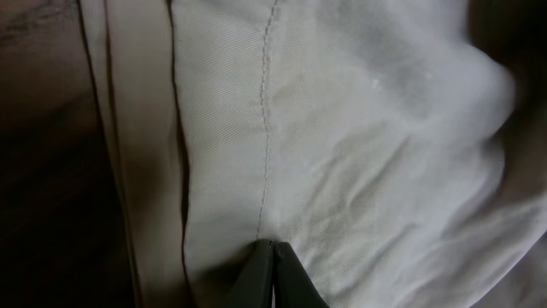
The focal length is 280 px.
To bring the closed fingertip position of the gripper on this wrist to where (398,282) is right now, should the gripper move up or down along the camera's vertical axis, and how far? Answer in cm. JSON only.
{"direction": "down", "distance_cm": 2.3}

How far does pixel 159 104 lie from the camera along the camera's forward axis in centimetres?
7.4

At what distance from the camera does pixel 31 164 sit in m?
0.064

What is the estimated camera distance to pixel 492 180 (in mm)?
149

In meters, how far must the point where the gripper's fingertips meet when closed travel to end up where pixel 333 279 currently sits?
0.029

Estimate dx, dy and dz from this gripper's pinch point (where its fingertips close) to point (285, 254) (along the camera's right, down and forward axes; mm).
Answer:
(4, -5, -15)

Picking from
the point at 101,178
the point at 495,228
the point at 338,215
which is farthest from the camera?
the point at 495,228

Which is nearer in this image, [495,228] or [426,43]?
[426,43]

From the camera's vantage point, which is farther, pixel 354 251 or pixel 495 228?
pixel 495 228

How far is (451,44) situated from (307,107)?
83 millimetres

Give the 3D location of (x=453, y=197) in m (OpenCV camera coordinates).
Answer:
(0.089, 0.021, 0.136)

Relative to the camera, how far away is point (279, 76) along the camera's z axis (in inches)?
3.53

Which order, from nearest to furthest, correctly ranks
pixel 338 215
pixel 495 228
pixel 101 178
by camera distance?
pixel 101 178 → pixel 338 215 → pixel 495 228

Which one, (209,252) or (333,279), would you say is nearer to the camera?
(209,252)

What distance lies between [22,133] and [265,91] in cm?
6.1

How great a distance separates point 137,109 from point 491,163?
0.567ft

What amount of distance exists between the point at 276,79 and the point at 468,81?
0.100m

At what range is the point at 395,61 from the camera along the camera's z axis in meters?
0.109

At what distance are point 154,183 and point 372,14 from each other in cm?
9.2

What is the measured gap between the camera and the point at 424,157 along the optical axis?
0.416ft

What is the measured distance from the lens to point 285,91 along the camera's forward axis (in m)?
0.091

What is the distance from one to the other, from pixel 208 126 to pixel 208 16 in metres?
0.030

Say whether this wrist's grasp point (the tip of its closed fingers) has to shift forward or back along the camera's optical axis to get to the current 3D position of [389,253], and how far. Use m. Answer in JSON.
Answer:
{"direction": "forward", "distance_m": 0.022}

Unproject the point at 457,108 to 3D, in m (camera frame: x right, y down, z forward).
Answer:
(0.088, -0.022, 0.132)

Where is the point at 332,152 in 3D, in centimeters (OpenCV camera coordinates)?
(2.1, -0.1, 10.3)

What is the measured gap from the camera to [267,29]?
8.4cm

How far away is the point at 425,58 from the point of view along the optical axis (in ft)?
0.374
